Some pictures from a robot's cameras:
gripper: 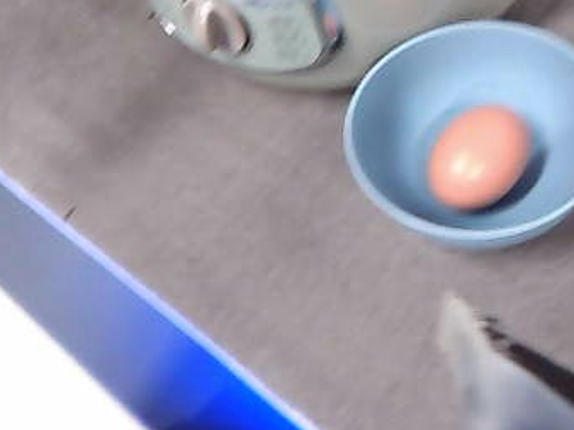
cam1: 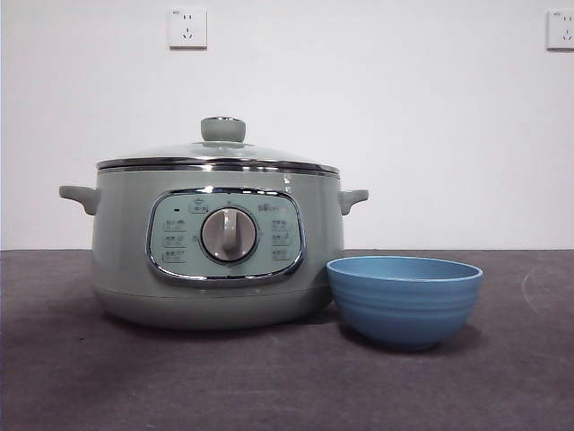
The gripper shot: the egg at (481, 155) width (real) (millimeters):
43
